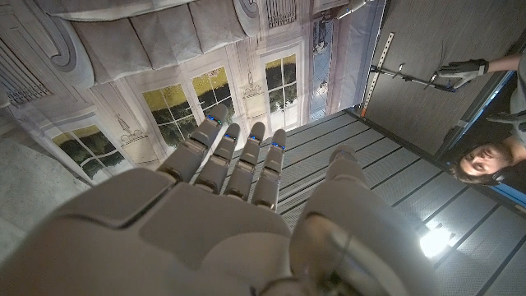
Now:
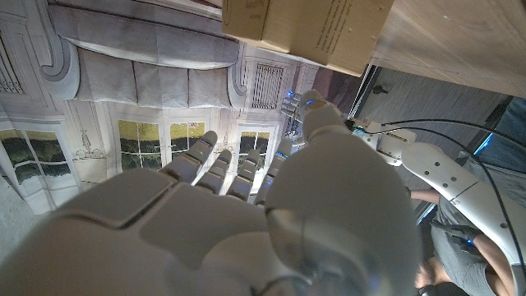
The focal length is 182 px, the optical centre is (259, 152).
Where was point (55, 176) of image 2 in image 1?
[114, 165]
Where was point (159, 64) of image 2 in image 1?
[156, 9]
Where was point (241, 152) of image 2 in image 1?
[269, 88]
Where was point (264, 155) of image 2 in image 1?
[294, 84]
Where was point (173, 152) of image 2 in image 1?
[204, 110]
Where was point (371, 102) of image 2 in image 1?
out of view
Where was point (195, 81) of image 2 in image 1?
[199, 17]
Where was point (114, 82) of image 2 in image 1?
[122, 51]
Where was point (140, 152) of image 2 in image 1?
[174, 119]
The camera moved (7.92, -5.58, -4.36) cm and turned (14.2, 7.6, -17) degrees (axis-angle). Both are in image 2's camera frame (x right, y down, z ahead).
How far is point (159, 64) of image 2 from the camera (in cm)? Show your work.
Match in image 1: (156, 9)
Lens distortion: small, but non-square pixels can throw off triangulation
Depth by eye ≈ 66.8 cm
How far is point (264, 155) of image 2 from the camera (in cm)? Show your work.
Match in image 1: (294, 84)
Lens distortion: small, but non-square pixels can throw off triangulation
Depth by eye ≈ 107.1 cm
